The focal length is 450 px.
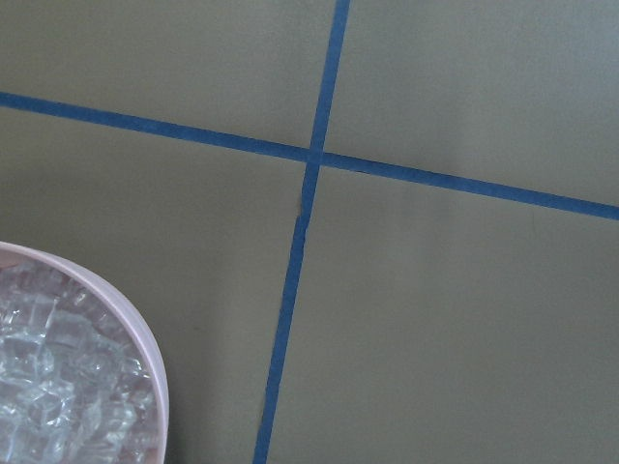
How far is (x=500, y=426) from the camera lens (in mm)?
342

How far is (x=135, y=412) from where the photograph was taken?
0.27 m

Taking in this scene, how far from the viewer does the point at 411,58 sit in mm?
333

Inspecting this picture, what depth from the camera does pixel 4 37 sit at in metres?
0.32

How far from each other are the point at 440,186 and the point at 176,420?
26.2 centimetres

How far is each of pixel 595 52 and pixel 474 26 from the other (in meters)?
0.10

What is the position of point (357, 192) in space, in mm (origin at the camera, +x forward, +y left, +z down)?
(332, -35, -28)

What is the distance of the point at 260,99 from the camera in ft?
1.07

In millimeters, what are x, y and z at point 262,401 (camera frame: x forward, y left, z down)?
(331, 36, 127)

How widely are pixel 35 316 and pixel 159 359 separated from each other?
0.08 meters

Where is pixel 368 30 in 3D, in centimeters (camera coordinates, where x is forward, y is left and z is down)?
(33.0, -4.3, -14.8)

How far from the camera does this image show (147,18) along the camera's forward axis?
321mm

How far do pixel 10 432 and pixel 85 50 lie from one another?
256 millimetres

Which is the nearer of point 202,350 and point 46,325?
point 46,325

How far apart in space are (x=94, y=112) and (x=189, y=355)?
188 millimetres

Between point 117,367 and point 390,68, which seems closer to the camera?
point 117,367

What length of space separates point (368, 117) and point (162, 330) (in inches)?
8.53

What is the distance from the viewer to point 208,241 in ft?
1.07

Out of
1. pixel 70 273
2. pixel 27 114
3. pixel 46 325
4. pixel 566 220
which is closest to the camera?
pixel 70 273

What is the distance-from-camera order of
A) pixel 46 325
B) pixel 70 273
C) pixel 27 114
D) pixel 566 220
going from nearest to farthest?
pixel 70 273
pixel 46 325
pixel 27 114
pixel 566 220

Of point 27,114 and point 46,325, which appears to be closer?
point 46,325

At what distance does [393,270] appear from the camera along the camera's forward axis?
0.34 m

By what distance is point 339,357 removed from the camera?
1.095 ft
